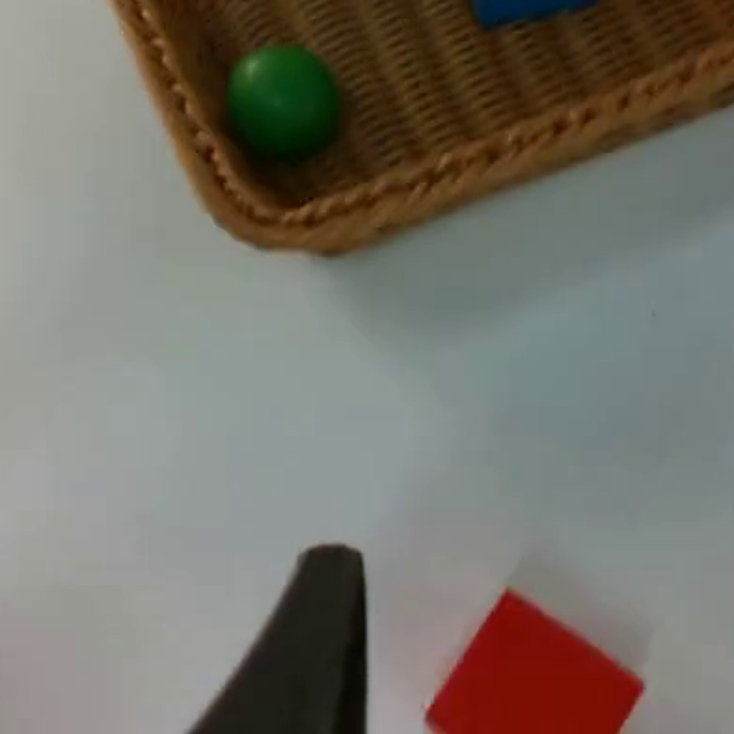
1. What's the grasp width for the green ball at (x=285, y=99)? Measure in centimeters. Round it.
4 centimeters
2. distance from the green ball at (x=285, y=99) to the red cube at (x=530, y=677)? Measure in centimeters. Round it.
22 centimeters
